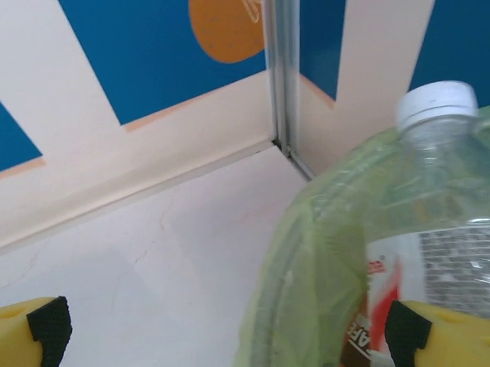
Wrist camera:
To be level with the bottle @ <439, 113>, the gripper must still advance 78 mm.
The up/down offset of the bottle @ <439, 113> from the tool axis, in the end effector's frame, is 41 mm up.
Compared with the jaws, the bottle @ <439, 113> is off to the right.
